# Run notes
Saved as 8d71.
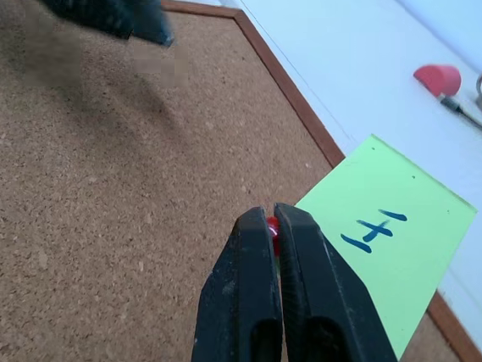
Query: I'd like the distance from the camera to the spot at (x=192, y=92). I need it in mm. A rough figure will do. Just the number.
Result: 241
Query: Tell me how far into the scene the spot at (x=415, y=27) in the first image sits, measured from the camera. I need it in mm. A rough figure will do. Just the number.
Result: 594
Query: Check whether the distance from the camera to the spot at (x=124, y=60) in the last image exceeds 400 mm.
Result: Nope
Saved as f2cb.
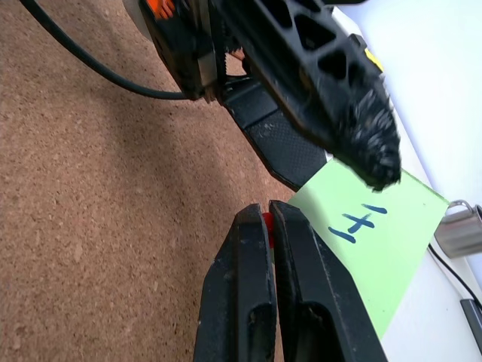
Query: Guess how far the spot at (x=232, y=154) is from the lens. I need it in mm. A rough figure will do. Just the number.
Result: 235
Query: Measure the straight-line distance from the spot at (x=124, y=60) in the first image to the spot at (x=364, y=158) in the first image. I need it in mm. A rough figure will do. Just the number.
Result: 180
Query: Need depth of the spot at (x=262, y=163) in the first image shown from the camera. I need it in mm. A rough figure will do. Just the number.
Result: 223
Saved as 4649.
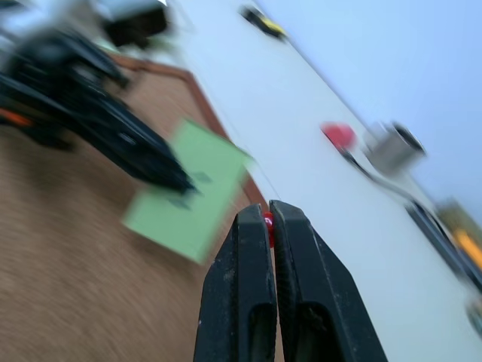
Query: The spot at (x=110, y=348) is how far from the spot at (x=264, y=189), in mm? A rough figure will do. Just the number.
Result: 224
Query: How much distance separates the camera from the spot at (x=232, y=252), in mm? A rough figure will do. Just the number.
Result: 73
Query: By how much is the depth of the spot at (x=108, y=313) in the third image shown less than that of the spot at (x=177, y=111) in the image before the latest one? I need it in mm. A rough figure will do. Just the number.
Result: 51
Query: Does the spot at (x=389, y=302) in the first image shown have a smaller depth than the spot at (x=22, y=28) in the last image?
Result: Yep
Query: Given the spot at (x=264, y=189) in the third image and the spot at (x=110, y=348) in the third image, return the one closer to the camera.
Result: spot at (x=110, y=348) in the third image
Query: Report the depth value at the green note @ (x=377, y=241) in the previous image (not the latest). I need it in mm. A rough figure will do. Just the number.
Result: 113
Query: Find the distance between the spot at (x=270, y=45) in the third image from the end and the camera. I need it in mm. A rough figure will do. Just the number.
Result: 356
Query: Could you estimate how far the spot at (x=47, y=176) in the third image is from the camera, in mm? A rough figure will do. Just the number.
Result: 198
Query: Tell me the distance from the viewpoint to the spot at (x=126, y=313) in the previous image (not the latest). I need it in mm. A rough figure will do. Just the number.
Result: 137
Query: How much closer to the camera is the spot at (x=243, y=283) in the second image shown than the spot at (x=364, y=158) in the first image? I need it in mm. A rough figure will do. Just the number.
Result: 87
